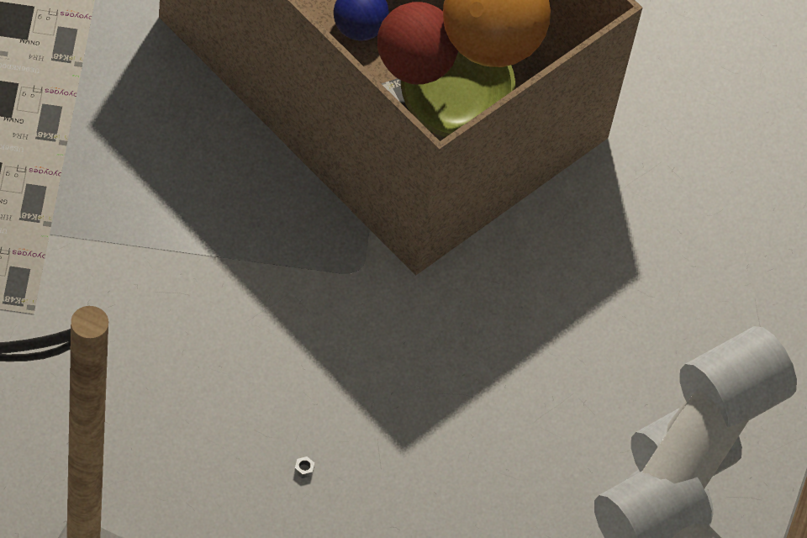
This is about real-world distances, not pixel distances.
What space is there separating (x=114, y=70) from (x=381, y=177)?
25.1 centimetres

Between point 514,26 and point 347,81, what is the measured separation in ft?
0.417

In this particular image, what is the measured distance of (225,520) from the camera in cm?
233.6

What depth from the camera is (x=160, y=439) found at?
236.5 centimetres

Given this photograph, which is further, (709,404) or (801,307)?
(801,307)

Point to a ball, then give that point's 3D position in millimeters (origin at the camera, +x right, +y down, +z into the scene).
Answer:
[360,18], at (-33, -192, 2529)

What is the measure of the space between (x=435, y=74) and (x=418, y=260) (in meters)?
0.138

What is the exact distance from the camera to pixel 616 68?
244.6cm

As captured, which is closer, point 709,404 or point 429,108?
point 709,404

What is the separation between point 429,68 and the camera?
7.956ft

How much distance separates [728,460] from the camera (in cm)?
225.7

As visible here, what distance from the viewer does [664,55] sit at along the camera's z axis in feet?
8.488

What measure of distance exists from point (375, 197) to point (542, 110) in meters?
0.142

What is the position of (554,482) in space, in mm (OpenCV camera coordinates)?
(109, 153, 2377)

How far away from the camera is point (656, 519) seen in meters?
2.108

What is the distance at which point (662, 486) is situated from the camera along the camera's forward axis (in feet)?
6.947

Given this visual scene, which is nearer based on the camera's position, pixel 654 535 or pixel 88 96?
pixel 654 535

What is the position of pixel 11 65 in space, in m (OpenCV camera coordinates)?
(-0.300, -0.155, 2.522)
